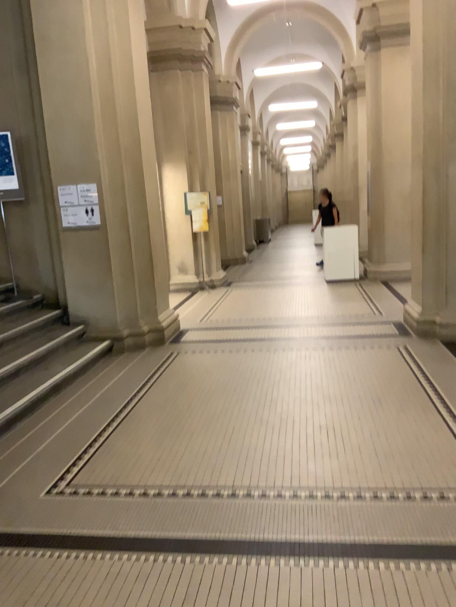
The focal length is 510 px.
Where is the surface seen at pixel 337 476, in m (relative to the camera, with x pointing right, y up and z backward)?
(0.59, -0.95, -2.75)

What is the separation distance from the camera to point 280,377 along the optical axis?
173 inches

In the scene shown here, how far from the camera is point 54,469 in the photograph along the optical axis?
3037mm

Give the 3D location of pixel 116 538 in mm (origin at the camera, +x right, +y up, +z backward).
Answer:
(-518, -1090, -2344)

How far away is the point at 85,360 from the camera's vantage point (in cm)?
489

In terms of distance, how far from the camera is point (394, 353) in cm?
483

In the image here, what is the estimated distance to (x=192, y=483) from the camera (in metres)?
2.79

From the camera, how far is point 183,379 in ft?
14.7

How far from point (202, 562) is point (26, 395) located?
235cm

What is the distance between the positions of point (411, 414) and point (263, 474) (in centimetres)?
122

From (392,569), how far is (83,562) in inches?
51.0

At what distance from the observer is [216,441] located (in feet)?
10.7

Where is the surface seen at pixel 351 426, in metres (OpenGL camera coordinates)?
(0.80, -0.82, -3.34)

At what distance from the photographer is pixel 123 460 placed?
310 centimetres

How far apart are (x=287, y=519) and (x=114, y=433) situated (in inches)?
59.3

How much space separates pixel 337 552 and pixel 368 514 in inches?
12.3

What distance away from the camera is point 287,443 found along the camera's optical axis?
10.4 feet
